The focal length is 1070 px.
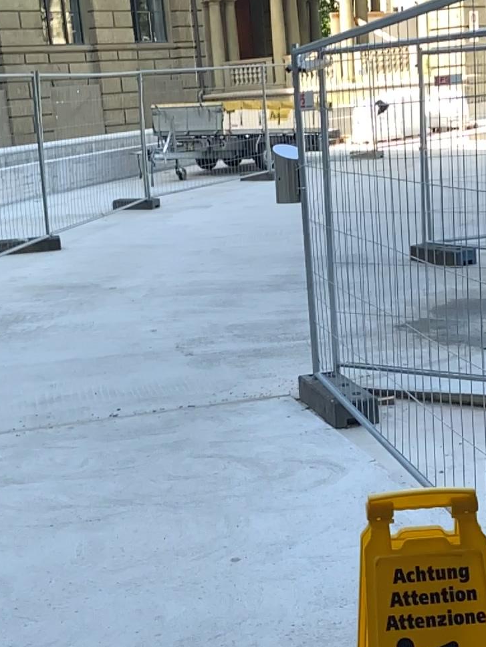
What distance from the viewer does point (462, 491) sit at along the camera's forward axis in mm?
1901

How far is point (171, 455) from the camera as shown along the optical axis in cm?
479

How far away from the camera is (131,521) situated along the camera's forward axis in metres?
3.86

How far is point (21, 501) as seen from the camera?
4294 mm

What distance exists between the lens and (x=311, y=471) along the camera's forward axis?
4.28m

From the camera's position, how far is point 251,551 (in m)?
3.39

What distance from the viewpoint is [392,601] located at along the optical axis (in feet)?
6.17
